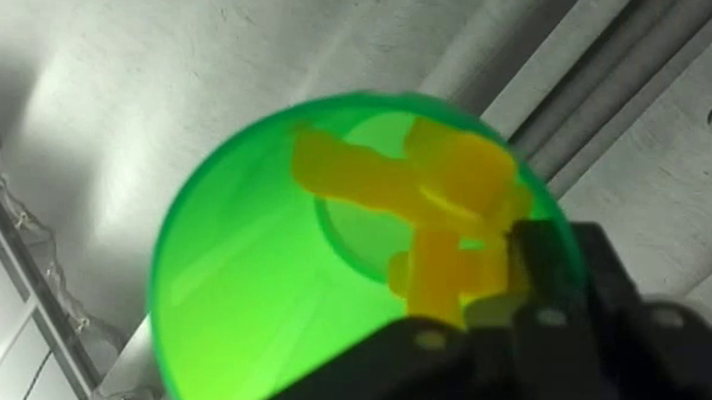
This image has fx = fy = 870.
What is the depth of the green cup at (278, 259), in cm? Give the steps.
Real size ≈ 8.0 cm
Edges: (148, 311), (521, 163)
Apparent size = √((521 − 148)² + (311 − 163)²) = 401 px
Distance from the camera = focal length × real size / apparent size = 870 × 8.0 / 401 = 17.4 cm
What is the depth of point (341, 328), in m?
0.200
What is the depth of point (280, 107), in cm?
134.8
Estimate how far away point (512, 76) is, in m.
1.096
